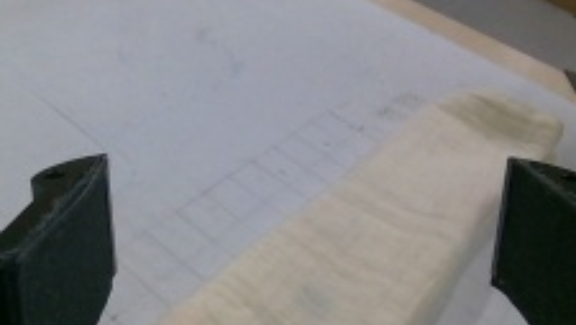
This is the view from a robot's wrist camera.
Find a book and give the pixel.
No book in view.
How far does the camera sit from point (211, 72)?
35.5 centimeters.
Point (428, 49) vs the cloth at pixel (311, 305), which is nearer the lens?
The cloth at pixel (311, 305).
